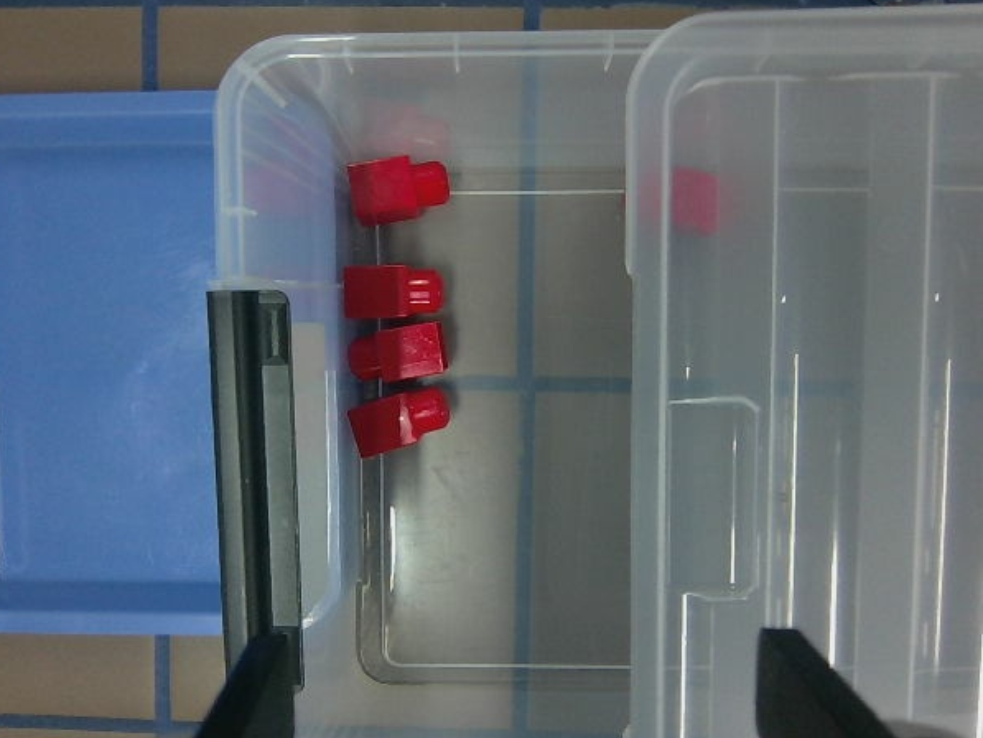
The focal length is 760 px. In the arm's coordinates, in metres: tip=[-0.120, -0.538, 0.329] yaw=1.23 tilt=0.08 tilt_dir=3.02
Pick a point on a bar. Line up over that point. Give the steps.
Bar: pixel (394, 287)
Going straight down, the gripper lands at: (493, 445)
Error right in the image ≈ -0.056 m
Error up in the image ≈ 0.098 m
Image right, in the arm's axes = (cos(yaw), sin(yaw)) = (cos(1.23), sin(1.23)) = (0.334, 0.942)
Image up, in the arm's axes = (-sin(yaw), cos(yaw)) = (-0.942, 0.334)
Move = error right × image right + error up × image up = -0.056 × (0.334, 0.942) + 0.098 × (-0.942, 0.334) = (-0.111, -0.020) m
Target = tip + move = (-0.120, -0.538) + (-0.111, -0.020) = (-0.231, -0.558) m
Distance to move = √((-0.111)² + (-0.020)²) = 0.113 m
Lined up before moving (within 0.02 m)? 0.113 ≥ 0.02, so no
